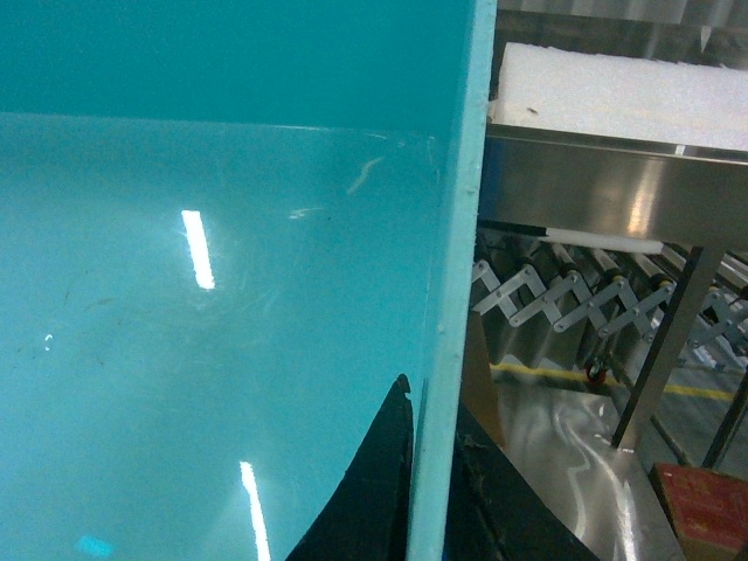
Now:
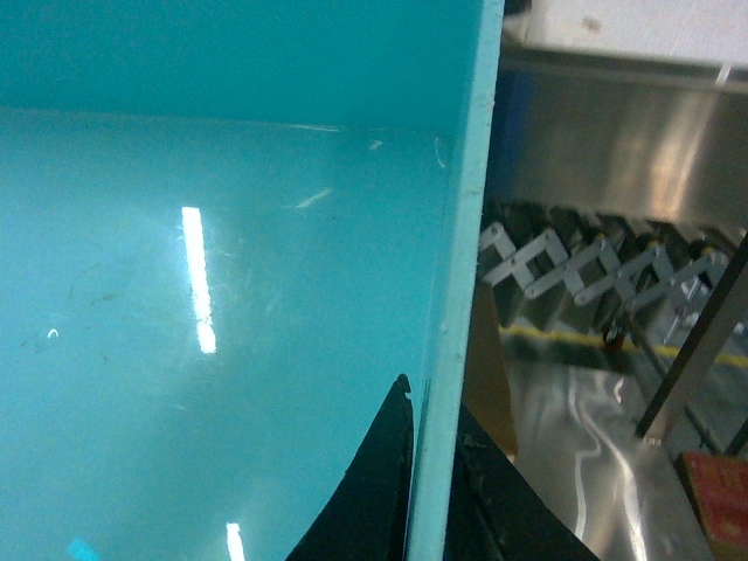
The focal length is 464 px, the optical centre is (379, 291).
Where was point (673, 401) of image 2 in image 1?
[642, 412]
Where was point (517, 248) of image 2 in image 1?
[501, 282]
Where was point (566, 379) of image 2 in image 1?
[550, 400]
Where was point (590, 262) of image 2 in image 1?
[565, 294]
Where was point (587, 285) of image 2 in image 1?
[564, 315]
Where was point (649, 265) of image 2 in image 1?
[616, 296]
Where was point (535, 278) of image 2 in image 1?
[518, 309]
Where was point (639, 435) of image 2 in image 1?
[615, 445]
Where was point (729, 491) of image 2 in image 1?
[699, 497]
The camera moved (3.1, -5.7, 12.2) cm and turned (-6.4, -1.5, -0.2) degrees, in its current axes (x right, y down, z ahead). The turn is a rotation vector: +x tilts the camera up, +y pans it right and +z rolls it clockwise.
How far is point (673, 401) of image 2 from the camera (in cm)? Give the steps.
Match in image 1: (642, 412)
Lens distortion: small
Corrected for the turn = (642, 412) rotated by (6.4, 1.5, 0.2) degrees = (652, 360)
Parallax in y = 360 − 401 = -41 px
Pixels from centre = 360 − 291 = 69 px
Depth = (focal length × move down − pixels from centre × move ahead) / parallax = (464 × (-5.7) − 69 × 12.2) / (-41) = (-2644.8 − 841.8) / (-41) = -3486.6 / (-41) = 85.0 cm
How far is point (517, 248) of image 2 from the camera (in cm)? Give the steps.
Match in image 1: (501, 282)
Lens distortion: small
Corrected for the turn = (501, 282) rotated by (6.4, 1.5, 0.2) degrees = (515, 230)
Parallax in y = 230 − 248 = -18 px
Pixels from centre = 230 − 291 = -61 px
Depth = (focal length × move down − pixels from centre × move ahead) / parallax = (464 × (-5.7) − (-61) × 12.2) / (-18) = (-2644.8 − (-744.2)) / (-18) = -1900.6 / (-18) = 105.6 cm
